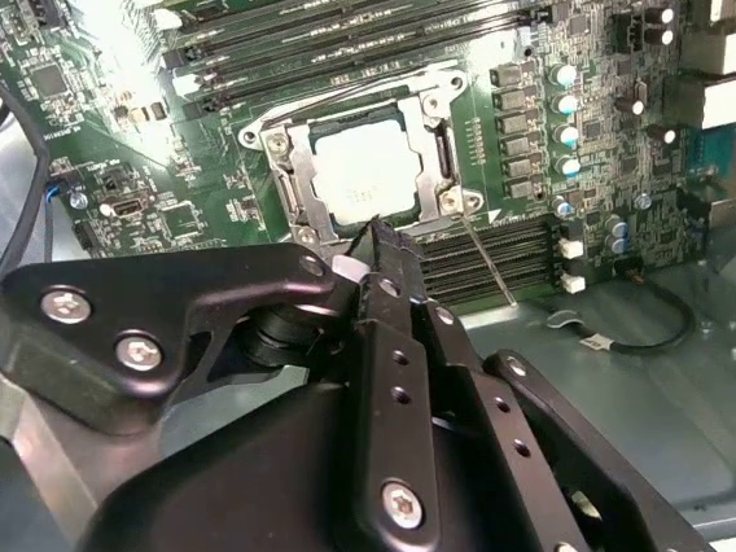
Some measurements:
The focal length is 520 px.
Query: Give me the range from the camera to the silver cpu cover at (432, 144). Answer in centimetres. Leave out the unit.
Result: 23.0
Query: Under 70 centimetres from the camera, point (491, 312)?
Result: yes
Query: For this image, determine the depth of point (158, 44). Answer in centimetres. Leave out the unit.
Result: 20.9
